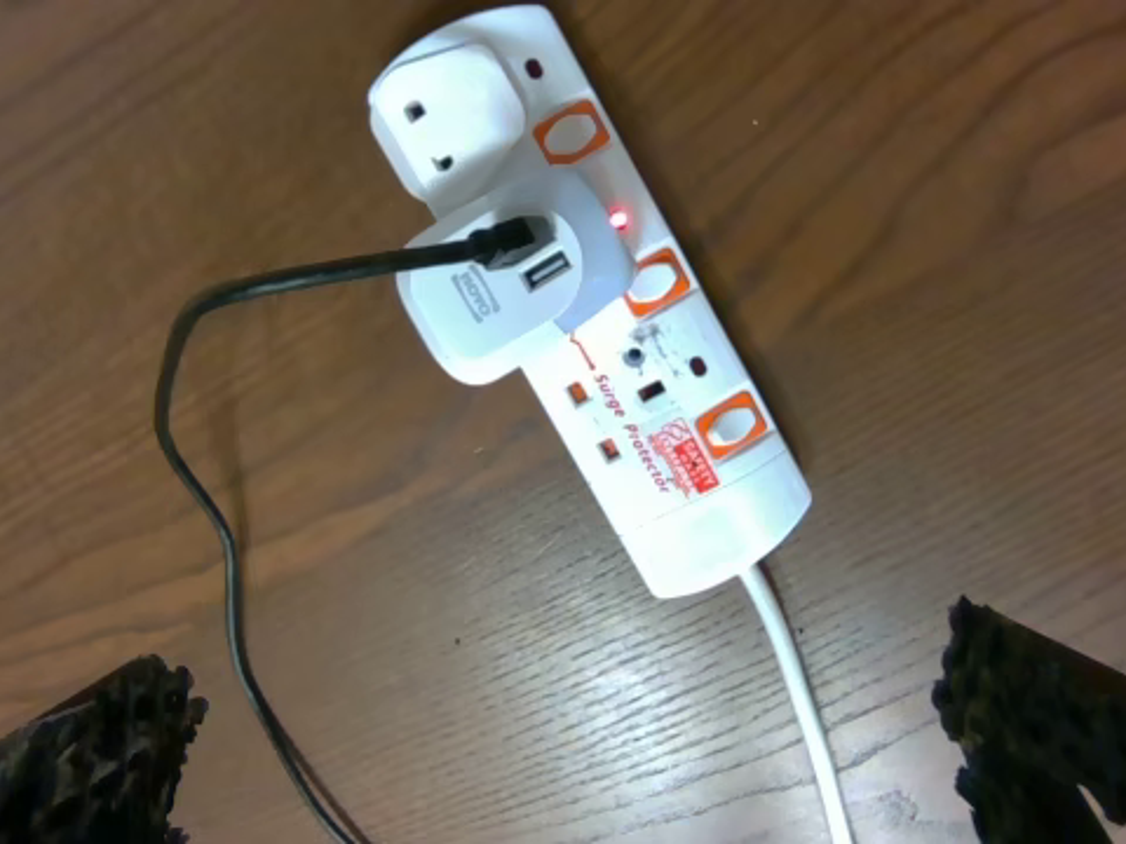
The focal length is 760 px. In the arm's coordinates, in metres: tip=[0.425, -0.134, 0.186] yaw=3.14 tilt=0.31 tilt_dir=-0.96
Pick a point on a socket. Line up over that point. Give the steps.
Socket: at (693, 446)
Spot straight below the gripper: (627, 436)
Gap right in the picture ≈ 0.022 m
Gap up in the picture ≈ -0.003 m
Picture right, in the arm's axes = (cos(yaw), sin(yaw)) = (cos(3.14), sin(3.14)) = (-1.000, 0.002)
Picture up, in the arm's axes = (-sin(yaw), cos(yaw)) = (-0.002, -1.000)
Move = gap right × picture right + gap up × picture up = 0.022 × (-1.000, 0.002) + (-0.003) × (-0.002, -1.000) = (-0.022, 0.003) m
Target = tip + move = (0.425, -0.134) + (-0.022, 0.003) = (0.403, -0.131) m
Length of the move = √((-0.022)² + 0.003²) = 0.022 m
Lined up before moving (within 0.02 m)? 0.022 ≥ 0.02, so no
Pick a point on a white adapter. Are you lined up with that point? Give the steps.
White adapter: at (482, 296)
Spot straight below the gripper: (627, 436)
Gap right in the picture ≈ -0.041 m
Gap up in the picture ≈ 0.047 m
Picture right, in the arm's axes = (cos(yaw), sin(yaw)) = (cos(3.14), sin(3.14)) = (-1.000, 0.002)
Picture up, in the arm's axes = (-sin(yaw), cos(yaw)) = (-0.002, -1.000)
Move = gap right × picture right + gap up × picture up = -0.041 × (-1.000, 0.002) + 0.047 × (-0.002, -1.000) = (0.041, -0.047) m
Target = tip + move = (0.425, -0.134) + (0.041, -0.047) = (0.466, -0.181) m
Length of the move = √(0.041² + (-0.047)²) = 0.062 m
Lined up (within 0.02 m)? 0.062 ≥ 0.02, so no
